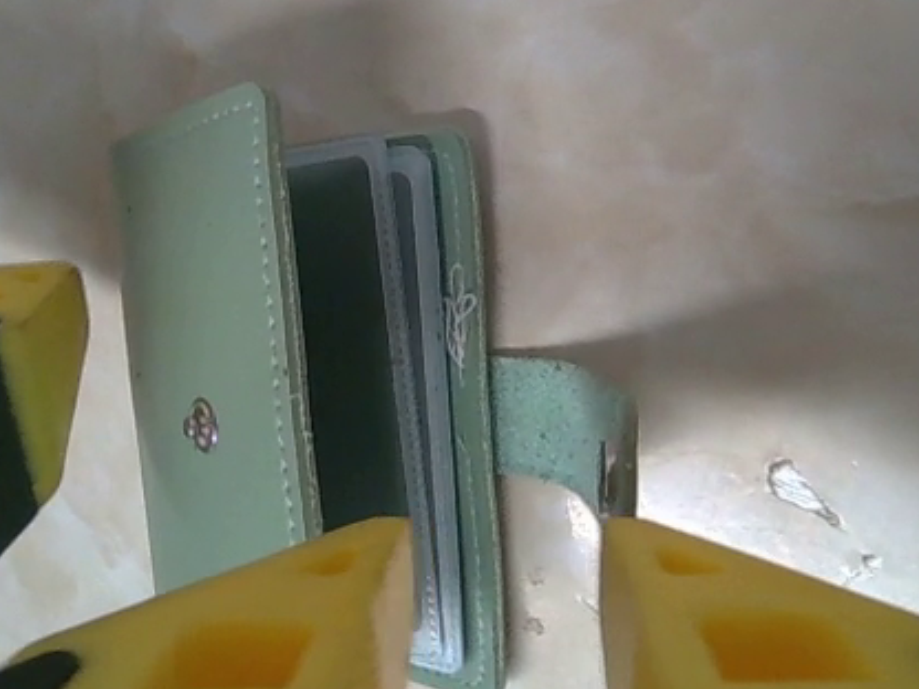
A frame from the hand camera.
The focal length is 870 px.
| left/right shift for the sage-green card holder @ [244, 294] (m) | 0.040 left |
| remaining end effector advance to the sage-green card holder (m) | 0.048 |
